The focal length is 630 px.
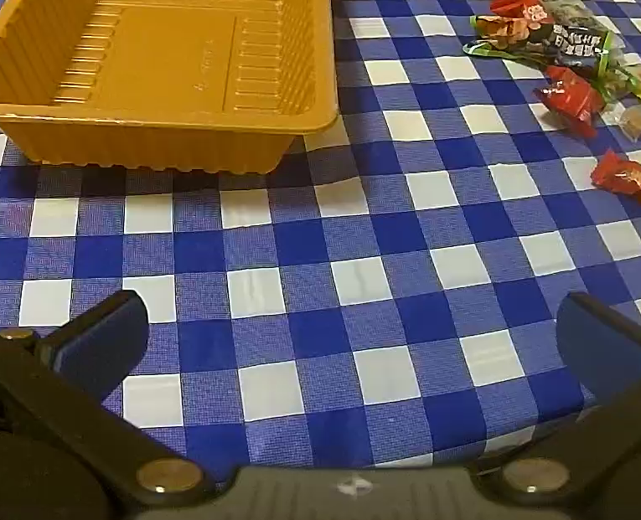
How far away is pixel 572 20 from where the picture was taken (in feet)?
1.501

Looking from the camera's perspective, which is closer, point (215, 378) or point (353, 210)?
point (215, 378)

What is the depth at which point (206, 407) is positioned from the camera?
28.3 cm

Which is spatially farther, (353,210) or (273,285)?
(353,210)

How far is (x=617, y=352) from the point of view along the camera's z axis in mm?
107

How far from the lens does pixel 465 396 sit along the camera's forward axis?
0.294m

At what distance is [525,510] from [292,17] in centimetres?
42.0

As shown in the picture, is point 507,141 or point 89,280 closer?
point 89,280

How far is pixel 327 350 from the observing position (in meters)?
0.305

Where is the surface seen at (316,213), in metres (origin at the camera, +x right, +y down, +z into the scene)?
(-0.002, -0.026, 0.353)

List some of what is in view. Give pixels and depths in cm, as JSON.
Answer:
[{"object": "orange tray", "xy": [152, 34], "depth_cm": 43.8}]

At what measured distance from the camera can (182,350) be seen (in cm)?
29.8

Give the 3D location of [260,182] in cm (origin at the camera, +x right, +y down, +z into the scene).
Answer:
(-3.5, -4.5, 36.4)

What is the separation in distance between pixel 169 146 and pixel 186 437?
0.155m

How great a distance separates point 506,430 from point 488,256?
0.103 metres

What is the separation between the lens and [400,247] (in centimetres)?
34.3

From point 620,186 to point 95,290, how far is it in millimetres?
321

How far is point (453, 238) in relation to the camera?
350 millimetres
